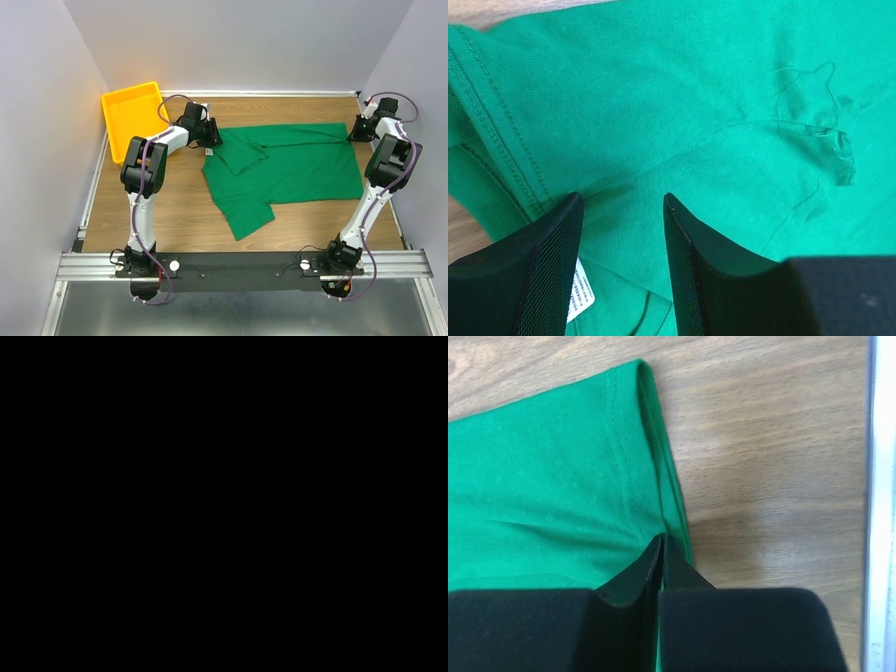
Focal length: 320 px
Side offset from my fingertips to the white neck tag seen at column 581, row 294?
Answer:
left: 20 mm
Compute the depth of the white neck tag seen at column 581, row 294 in camera coordinates.
Answer:
158 mm
